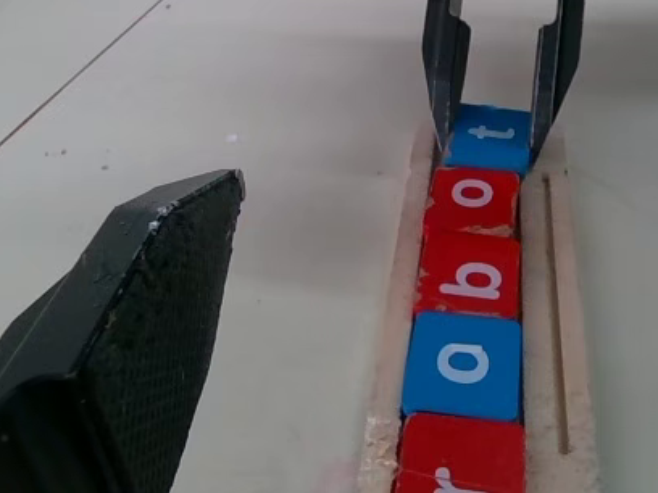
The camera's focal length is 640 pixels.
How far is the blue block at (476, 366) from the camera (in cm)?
17.6
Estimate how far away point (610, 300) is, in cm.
19.6
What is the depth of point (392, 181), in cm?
23.9
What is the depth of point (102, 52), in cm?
31.9
